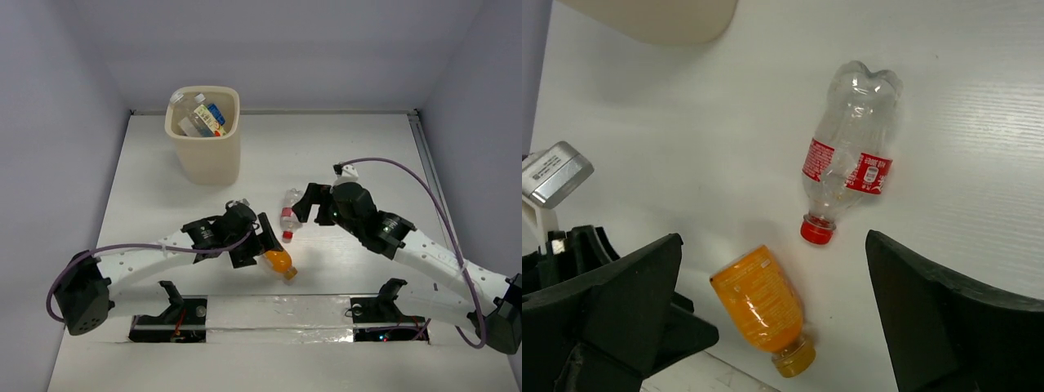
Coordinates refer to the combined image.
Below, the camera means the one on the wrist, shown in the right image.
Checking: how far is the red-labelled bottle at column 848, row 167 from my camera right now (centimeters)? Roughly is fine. Roughly 26 centimeters from the viewpoint.
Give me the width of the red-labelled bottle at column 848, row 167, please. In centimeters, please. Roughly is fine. It's about 7 centimeters across.
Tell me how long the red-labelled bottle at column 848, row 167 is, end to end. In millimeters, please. I'd put the red-labelled bottle at column 848, row 167 at 157 millimeters.
